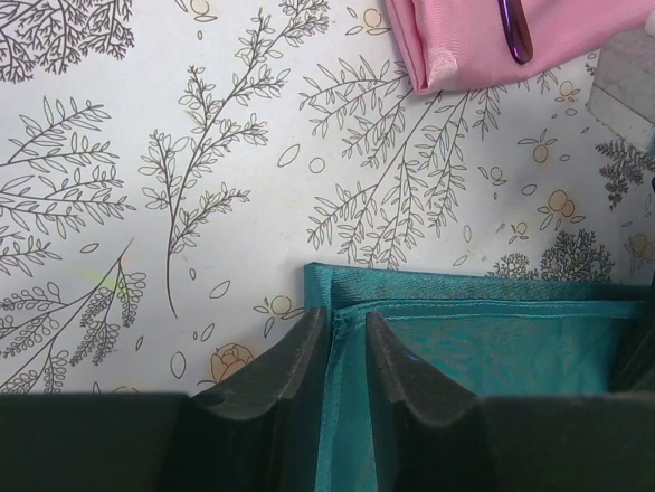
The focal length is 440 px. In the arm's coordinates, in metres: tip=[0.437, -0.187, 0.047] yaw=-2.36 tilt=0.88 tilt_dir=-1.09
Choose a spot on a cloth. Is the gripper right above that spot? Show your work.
Cloth: at (451, 34)
Spot straight below the gripper: (335, 315)
Offset right in the image ≈ 0.043 m
Offset up in the image ≈ 0.104 m
Image right, in the arm's axes = (cos(yaw), sin(yaw)) = (cos(-2.36), sin(-2.36)) = (-0.710, -0.704)
Image up, in the arm's axes = (-sin(yaw), cos(yaw)) = (0.704, -0.710)
Move = offset right × image right + offset up × image up = 0.043 × (-0.710, -0.704) + 0.104 × (0.704, -0.710) = (0.043, -0.104) m
Goal = tip + move = (0.437, -0.187) + (0.043, -0.104) = (0.480, -0.291) m
Distance to move = √(0.043² + (-0.104)²) = 0.113 m
Lined up (within 0.02 m)? 0.113 ≥ 0.02, so no
